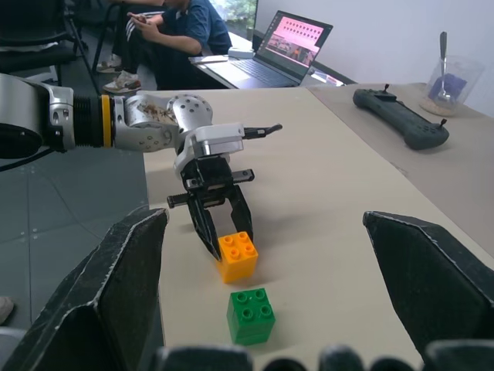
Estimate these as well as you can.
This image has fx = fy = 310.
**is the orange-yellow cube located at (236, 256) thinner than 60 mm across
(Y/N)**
Y

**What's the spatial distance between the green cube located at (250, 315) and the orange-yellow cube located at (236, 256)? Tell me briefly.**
Just about 59 mm.

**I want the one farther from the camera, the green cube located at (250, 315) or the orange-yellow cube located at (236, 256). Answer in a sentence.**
The more distant is the orange-yellow cube.

